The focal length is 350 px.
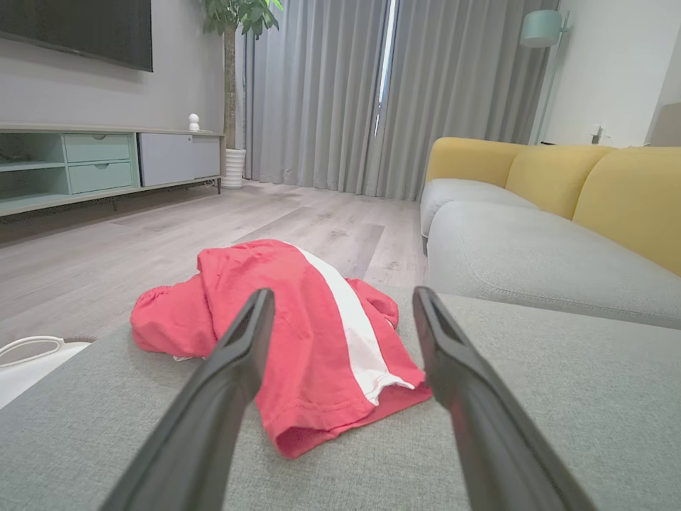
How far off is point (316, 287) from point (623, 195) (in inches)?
54.39

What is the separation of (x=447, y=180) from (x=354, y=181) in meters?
1.40

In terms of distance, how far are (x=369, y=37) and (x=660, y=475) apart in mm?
3850

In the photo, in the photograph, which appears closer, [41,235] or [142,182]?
[41,235]

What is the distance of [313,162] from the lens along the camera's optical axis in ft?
12.40

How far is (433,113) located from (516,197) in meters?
1.77

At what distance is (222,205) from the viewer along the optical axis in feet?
8.42

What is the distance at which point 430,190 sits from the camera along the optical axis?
2.28m

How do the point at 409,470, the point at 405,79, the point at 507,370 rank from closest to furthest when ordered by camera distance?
the point at 409,470 < the point at 507,370 < the point at 405,79

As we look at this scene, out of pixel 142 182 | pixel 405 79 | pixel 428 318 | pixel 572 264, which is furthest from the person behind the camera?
pixel 405 79

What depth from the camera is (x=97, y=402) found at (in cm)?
25.6

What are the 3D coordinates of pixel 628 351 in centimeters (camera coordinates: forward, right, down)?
(36.7, 31.7, 10.6)

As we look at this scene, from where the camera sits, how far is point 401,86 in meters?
3.42

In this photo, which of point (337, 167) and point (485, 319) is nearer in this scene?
point (485, 319)

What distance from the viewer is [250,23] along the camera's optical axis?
2.81 metres

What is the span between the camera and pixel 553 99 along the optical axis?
2851 mm

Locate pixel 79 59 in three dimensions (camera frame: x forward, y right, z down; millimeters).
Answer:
(1936, -1461, -1103)

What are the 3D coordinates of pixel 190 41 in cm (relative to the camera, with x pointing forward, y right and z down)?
(281.2, -119.9, -171.3)

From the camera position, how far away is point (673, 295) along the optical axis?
25.99 inches

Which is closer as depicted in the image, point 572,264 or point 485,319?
point 485,319

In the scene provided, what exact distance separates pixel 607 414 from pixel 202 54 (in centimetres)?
354.1

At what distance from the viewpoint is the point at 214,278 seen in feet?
1.00

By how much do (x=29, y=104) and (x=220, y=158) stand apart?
4.225 feet
